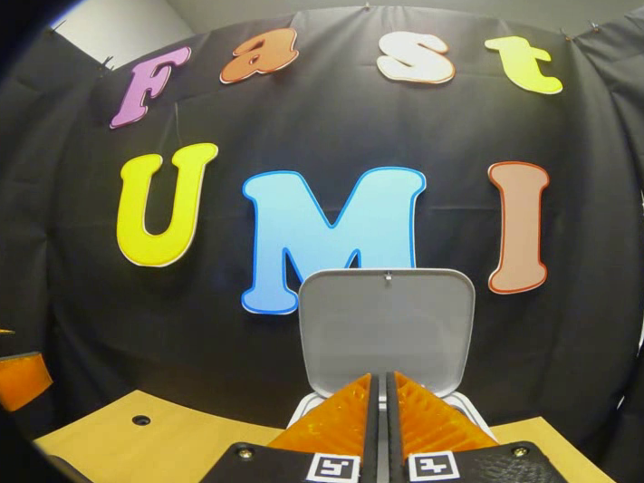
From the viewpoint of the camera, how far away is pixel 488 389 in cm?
46.7

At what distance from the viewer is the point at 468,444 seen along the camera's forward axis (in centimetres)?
6.3

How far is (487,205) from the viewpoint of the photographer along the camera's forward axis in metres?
0.47

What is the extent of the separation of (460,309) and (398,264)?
0.666 feet

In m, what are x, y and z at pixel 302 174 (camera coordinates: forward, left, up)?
(0.531, 0.039, 0.142)

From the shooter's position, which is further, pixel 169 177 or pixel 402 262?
pixel 169 177

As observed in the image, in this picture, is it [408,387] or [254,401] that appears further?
[254,401]

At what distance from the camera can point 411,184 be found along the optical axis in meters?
0.48

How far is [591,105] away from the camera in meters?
0.43

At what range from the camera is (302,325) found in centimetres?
30.7

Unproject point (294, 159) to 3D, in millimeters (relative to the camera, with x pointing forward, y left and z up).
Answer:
(540, 57, 179)

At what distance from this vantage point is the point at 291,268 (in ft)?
1.68

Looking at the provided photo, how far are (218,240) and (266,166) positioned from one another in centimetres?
18.8

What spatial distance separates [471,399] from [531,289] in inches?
11.87

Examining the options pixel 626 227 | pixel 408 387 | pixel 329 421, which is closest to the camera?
pixel 329 421

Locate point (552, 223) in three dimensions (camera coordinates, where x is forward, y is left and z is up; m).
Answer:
(0.452, -0.465, 0.049)

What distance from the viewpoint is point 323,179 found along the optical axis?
52.2cm

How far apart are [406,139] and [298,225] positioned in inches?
10.89

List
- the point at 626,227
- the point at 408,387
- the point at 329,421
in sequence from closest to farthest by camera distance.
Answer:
the point at 329,421 → the point at 408,387 → the point at 626,227

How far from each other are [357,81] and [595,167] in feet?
1.98

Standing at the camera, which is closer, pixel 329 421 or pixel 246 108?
pixel 329 421

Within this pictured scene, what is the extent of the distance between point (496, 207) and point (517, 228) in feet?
0.21

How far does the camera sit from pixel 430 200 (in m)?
0.49
